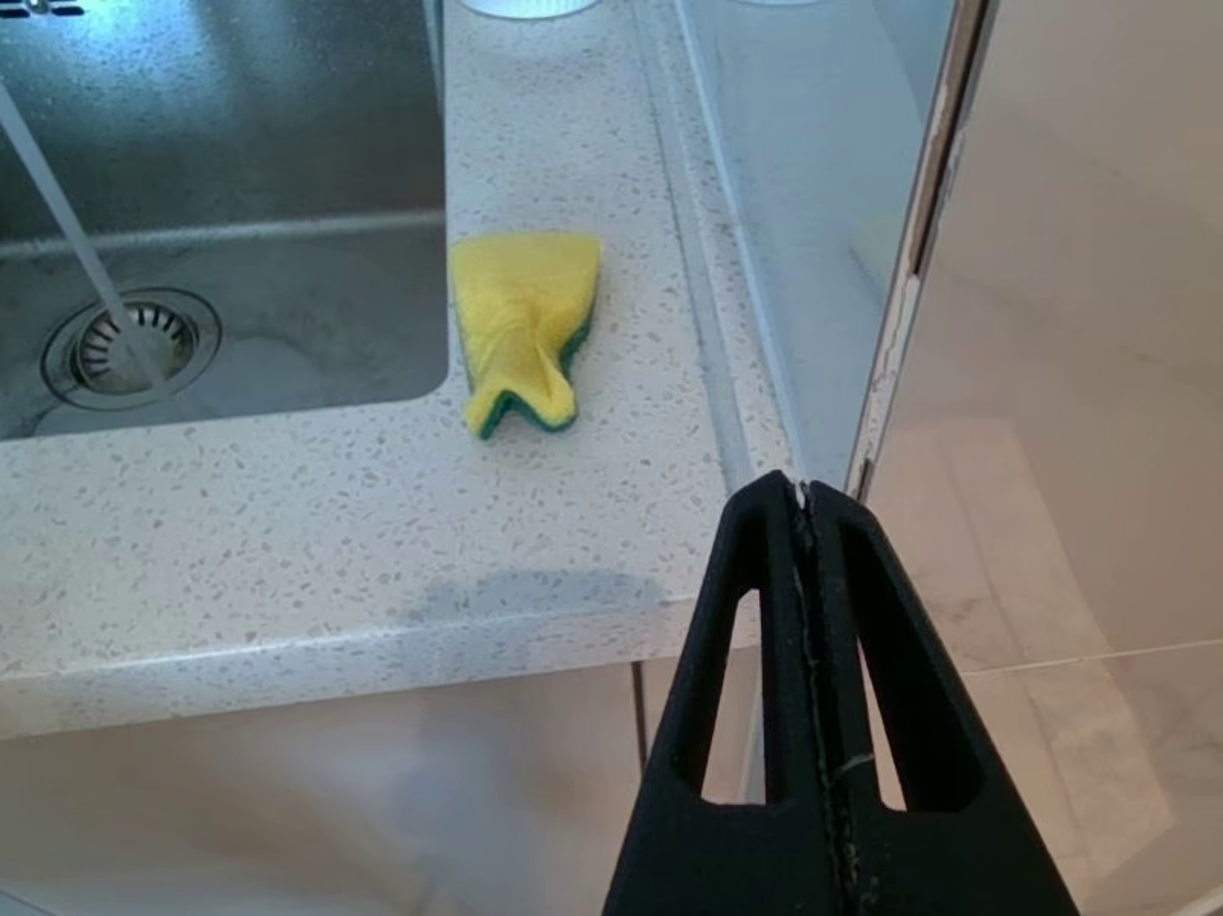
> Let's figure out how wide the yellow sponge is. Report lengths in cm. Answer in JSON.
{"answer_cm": 4.8}
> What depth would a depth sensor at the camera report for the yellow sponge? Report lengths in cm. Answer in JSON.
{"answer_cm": 38.5}
